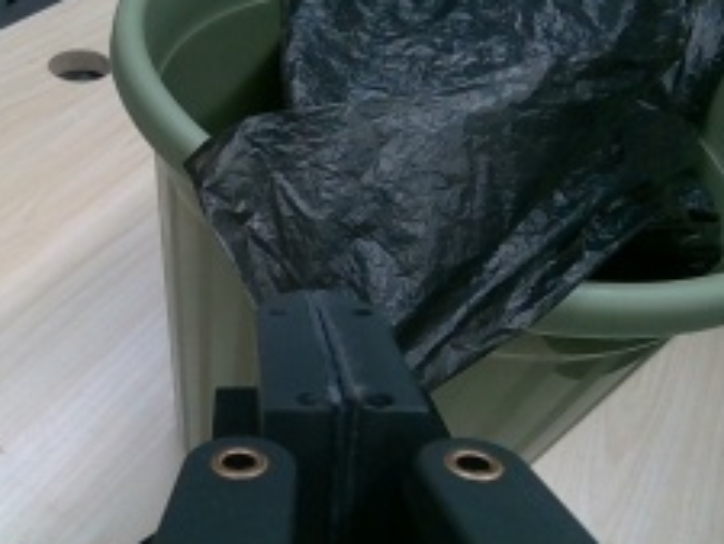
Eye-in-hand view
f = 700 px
The depth of the spot at pixel x=436, y=149 is 16.0 centimetres.
The distance from the camera to the spot at pixel x=307, y=162 is 15.0 centimetres.
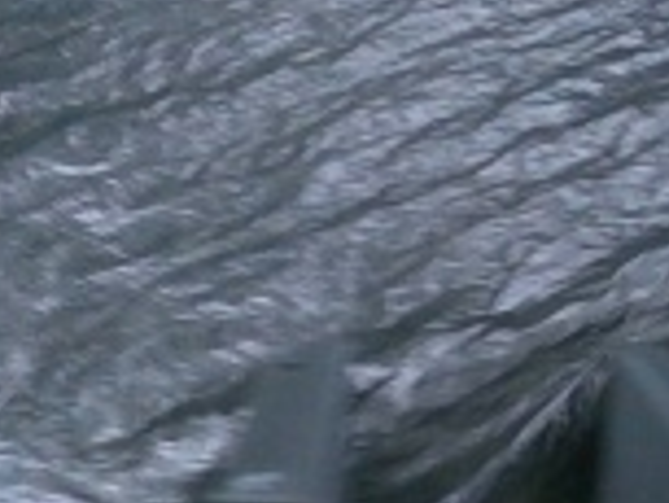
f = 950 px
The depth of the spot at pixel x=461, y=225 is 12.0 centimetres.
The distance from the camera to the spot at pixel x=163, y=360 is 11.0 centimetres.
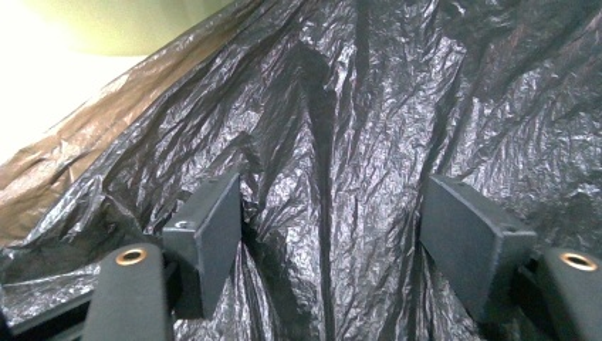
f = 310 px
The depth of the spot at pixel x=246, y=249 is 10.5 centimetres.
The distance from the camera to the spot at pixel x=287, y=142 is 12.7 centimetres.
